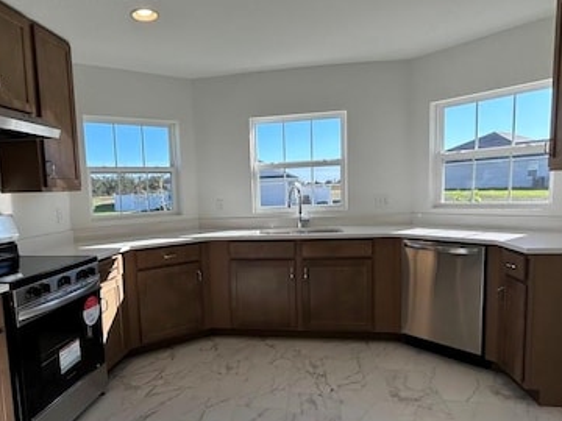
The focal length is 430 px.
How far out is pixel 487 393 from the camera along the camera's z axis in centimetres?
261

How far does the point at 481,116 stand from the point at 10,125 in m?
3.24

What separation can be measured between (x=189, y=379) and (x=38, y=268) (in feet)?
4.04

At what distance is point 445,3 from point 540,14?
751 mm

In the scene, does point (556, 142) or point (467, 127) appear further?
point (467, 127)

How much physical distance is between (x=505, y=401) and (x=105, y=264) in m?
2.50

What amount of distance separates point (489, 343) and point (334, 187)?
1779 mm

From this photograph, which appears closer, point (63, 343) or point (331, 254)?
point (63, 343)

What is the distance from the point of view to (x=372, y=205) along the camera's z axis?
13.0ft

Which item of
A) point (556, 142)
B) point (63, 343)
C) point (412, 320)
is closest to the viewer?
point (63, 343)

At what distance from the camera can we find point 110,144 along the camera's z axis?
3545mm

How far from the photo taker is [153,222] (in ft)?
12.4

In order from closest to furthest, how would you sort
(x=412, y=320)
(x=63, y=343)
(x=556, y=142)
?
1. (x=63, y=343)
2. (x=556, y=142)
3. (x=412, y=320)

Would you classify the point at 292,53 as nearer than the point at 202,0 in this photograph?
No

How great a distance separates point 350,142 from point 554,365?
2.24 m

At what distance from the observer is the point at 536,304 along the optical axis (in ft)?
8.06

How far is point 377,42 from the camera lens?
11.1 feet

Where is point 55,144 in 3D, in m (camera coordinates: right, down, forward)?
(-1.46, -0.42, 2.67)

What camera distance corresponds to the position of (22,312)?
179 cm

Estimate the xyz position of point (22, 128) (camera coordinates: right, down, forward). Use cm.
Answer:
(-134, -42, 213)

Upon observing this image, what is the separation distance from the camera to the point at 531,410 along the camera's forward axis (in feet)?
7.95

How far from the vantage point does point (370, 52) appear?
3.61 m

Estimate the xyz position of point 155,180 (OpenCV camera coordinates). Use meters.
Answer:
(-1.16, -0.27, 3.86)
